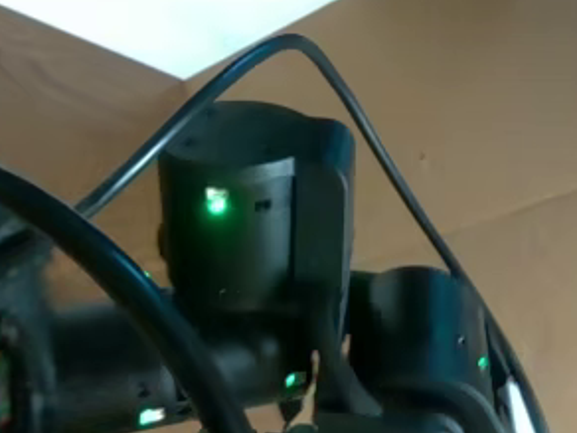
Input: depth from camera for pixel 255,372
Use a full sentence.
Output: Seen from the camera, pixel 255,372 lies at a depth of 9.8 inches.
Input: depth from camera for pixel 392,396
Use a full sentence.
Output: Seen from the camera, pixel 392,396 lies at a depth of 9.2 inches.
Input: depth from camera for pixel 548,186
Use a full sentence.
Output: Seen from the camera, pixel 548,186 lies at a depth of 35.7 inches.
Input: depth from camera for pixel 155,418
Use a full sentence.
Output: Seen from the camera, pixel 155,418 lies at a depth of 9.6 inches.
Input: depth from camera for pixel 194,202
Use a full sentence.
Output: Seen from the camera, pixel 194,202 lies at a depth of 8.3 inches.
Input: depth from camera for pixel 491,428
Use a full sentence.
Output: Seen from the camera, pixel 491,428 lies at a depth of 9.4 inches.
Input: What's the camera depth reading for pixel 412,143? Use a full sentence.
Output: Relative to the camera, pixel 412,143 sits at a depth of 39.0 inches.
